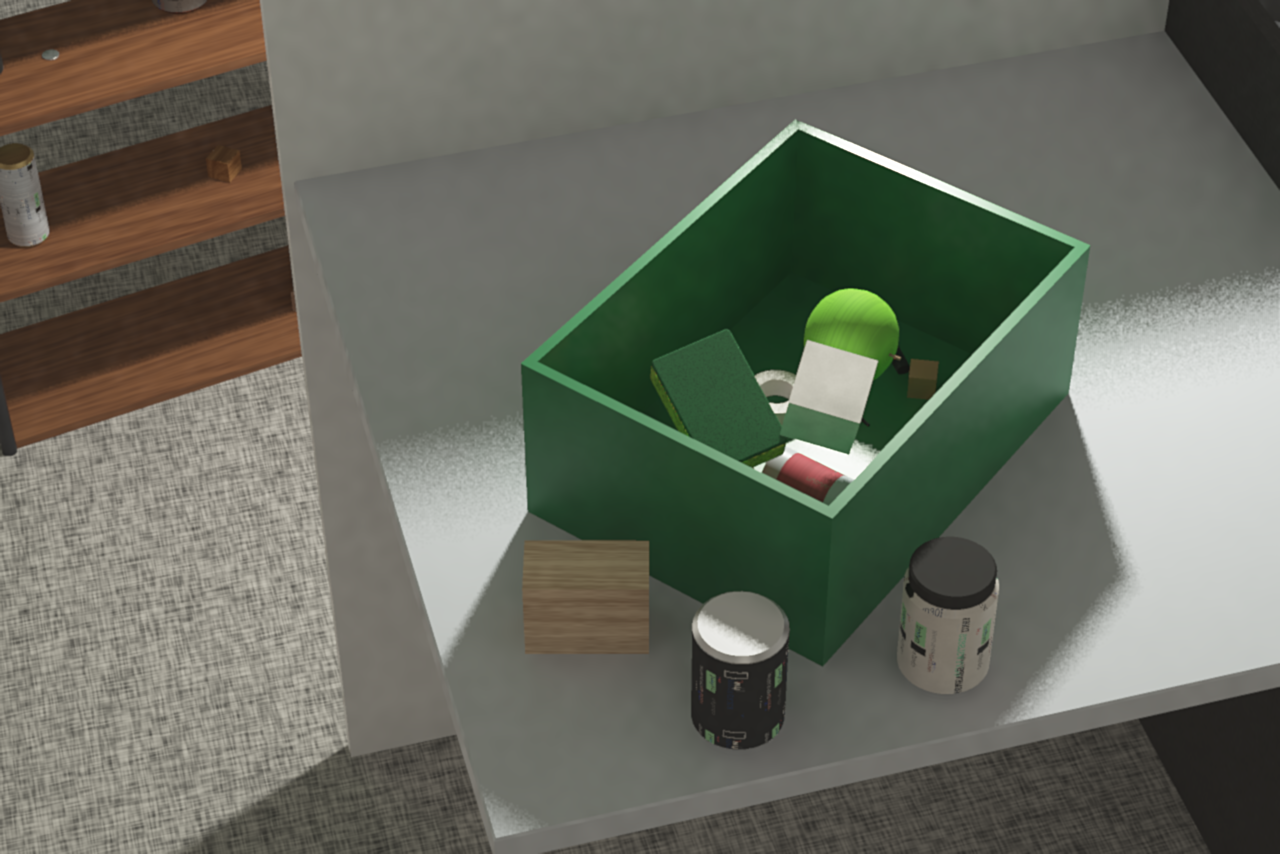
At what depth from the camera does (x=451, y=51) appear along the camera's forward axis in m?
2.599

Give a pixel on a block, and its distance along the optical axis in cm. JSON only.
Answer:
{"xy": [586, 597], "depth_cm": 215.9}

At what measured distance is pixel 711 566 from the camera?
2.207m

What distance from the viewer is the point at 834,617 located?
2.170 meters

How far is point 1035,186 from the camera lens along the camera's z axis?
2.642 metres

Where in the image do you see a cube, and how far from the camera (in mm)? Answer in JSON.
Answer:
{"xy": [922, 379], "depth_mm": 2403}

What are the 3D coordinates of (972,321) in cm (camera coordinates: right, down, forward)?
(29.7, -9.4, 243.7)

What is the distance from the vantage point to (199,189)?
360.9 cm

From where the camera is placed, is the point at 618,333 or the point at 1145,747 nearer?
the point at 618,333

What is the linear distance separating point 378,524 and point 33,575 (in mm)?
675

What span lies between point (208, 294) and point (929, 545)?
75.47 inches

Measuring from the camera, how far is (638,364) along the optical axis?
2.361 metres

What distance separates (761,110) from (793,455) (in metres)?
0.548

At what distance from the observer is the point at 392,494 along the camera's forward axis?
2338 millimetres

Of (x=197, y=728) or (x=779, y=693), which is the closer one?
(x=779, y=693)

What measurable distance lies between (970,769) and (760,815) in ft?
0.852

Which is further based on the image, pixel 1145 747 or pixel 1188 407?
pixel 1145 747

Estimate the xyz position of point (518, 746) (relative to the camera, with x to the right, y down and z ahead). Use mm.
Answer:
(-95, 250, 2135)

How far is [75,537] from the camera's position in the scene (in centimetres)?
351.2
